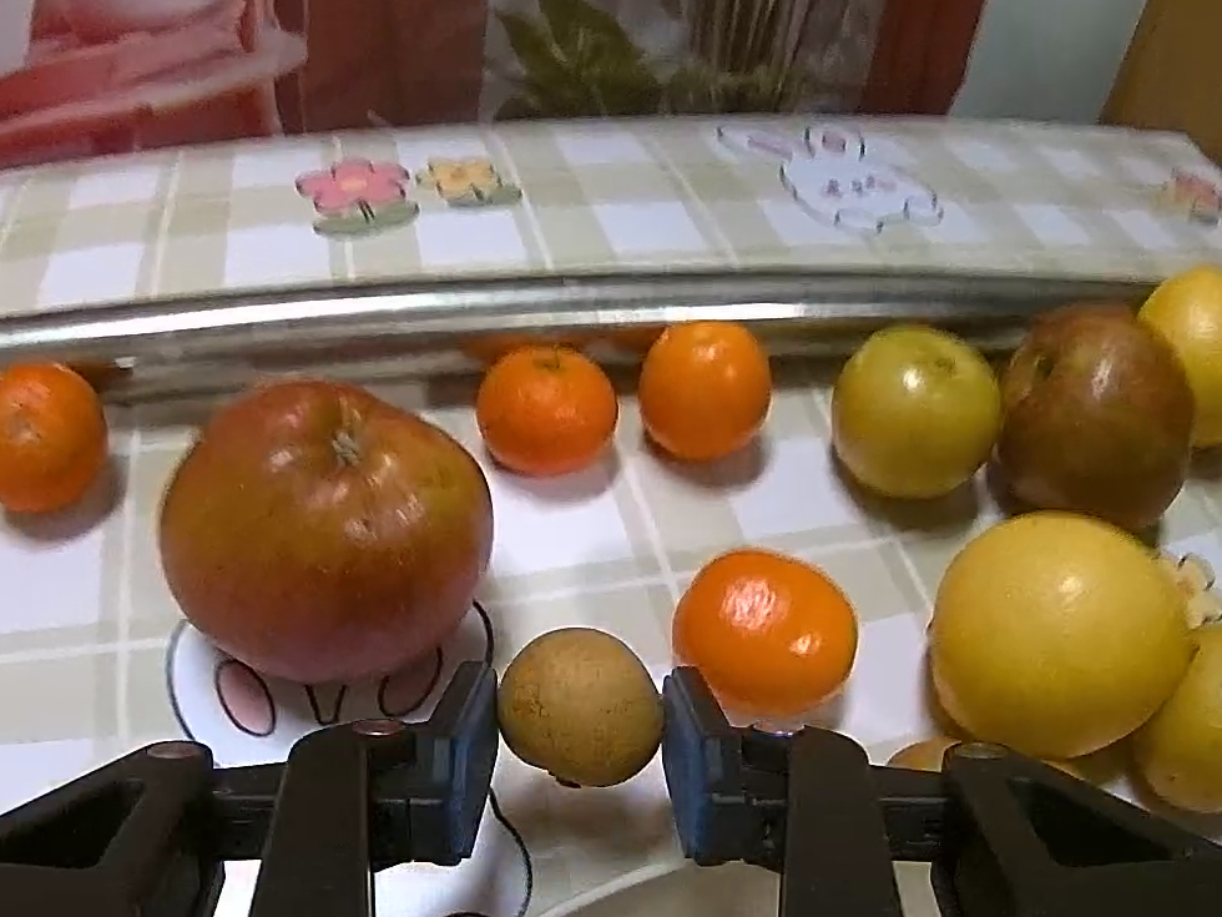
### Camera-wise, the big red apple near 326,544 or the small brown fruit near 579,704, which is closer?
the small brown fruit

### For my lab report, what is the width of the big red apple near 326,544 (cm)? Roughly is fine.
6 cm

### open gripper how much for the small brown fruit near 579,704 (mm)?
25 mm

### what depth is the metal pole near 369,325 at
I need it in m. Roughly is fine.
0.23 m

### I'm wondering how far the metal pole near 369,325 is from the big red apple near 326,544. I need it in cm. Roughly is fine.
9 cm

